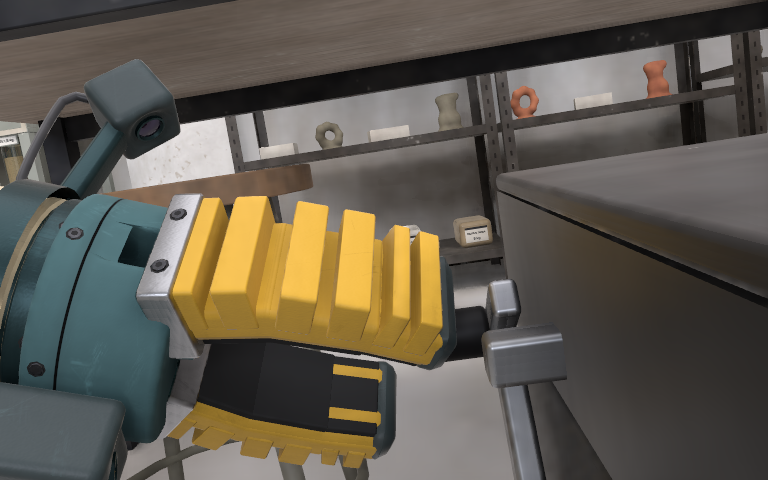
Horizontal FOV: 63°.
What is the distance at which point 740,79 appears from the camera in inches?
88.41

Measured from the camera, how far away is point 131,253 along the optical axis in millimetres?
179

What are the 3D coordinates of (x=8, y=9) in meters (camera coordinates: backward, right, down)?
(-0.463, -0.278, -0.171)

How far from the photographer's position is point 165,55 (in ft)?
2.862

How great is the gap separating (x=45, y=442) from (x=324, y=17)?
2.395 feet

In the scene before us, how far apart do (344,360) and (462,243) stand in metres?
2.284

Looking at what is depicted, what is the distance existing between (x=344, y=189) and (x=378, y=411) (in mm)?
2761

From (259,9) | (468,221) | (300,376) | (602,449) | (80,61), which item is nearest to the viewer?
(602,449)

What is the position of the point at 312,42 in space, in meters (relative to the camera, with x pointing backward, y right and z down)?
(-0.940, -0.108, -0.297)

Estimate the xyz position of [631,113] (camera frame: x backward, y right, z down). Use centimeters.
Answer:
(-284.9, 112.9, -57.7)

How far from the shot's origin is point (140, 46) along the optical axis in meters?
0.797

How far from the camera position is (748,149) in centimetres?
15.6

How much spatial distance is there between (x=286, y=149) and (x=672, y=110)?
5.740 feet

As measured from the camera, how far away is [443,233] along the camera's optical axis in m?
2.962

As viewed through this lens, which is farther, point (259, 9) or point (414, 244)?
point (259, 9)

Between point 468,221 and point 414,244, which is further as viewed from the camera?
point 468,221

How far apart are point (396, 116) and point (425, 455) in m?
1.992

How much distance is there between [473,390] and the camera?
143.1 cm

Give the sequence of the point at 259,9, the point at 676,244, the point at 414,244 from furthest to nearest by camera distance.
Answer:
the point at 259,9
the point at 414,244
the point at 676,244

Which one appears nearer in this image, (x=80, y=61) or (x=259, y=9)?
(x=259, y=9)

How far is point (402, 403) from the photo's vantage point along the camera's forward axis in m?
1.420

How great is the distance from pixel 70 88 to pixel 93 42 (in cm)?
30.9

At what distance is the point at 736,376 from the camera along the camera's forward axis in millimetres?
61
